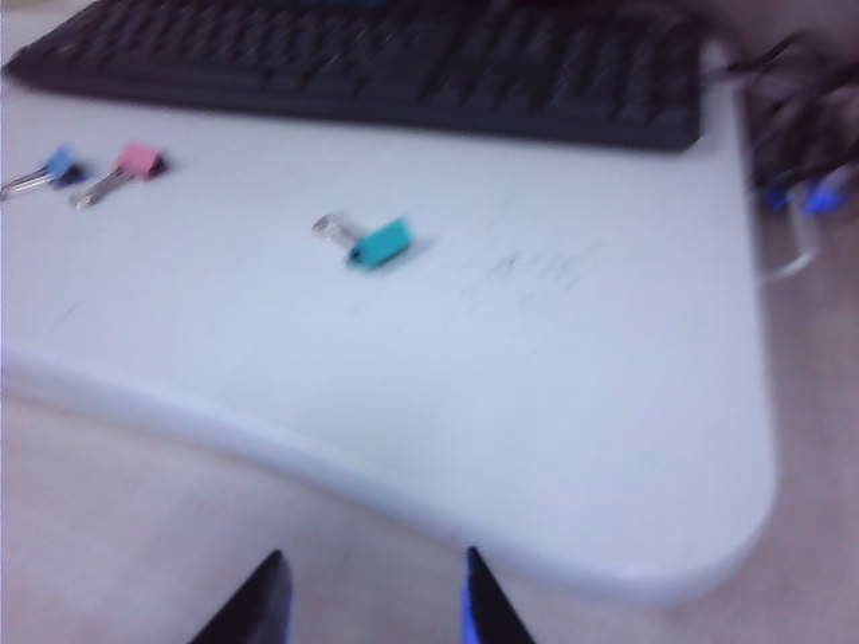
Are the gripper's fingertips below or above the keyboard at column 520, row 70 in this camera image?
below
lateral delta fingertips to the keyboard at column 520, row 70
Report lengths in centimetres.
5.0 cm to the right
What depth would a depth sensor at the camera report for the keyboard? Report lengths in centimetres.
35.7 cm
